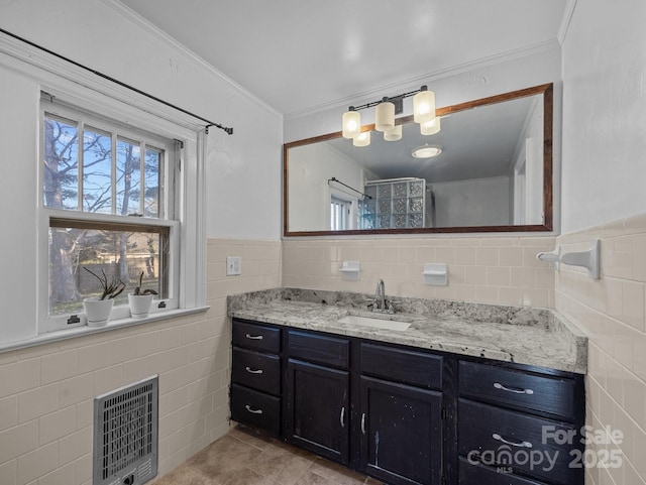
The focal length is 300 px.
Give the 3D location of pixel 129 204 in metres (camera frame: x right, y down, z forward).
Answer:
(-1.04, -0.21, 1.64)

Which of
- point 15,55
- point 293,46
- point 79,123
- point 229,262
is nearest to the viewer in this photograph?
point 15,55

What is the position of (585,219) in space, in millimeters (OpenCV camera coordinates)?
(1051, -93, 1217)

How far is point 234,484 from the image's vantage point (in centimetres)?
162

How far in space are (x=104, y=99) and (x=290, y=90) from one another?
1.18 metres

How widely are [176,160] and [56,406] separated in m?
1.35

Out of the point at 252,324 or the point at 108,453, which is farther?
the point at 252,324

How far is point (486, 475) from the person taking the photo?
4.31 ft

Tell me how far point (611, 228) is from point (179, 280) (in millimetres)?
1988

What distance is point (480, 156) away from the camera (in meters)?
1.90

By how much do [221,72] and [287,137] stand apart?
73 cm

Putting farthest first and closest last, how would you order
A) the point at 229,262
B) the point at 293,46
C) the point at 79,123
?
the point at 229,262 → the point at 293,46 → the point at 79,123

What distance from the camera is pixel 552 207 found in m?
1.68

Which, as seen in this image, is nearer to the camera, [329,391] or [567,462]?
[567,462]

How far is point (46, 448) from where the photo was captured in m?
1.26

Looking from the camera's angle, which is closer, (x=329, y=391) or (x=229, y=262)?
(x=329, y=391)

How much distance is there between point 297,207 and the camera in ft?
8.38

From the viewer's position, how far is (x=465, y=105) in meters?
1.89

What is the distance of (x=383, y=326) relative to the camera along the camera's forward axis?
1968 mm

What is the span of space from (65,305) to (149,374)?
0.55 metres

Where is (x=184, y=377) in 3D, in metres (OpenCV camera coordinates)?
(-0.83, 0.81, 1.82)

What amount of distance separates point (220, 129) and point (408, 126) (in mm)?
1265

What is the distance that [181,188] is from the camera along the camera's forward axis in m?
1.84
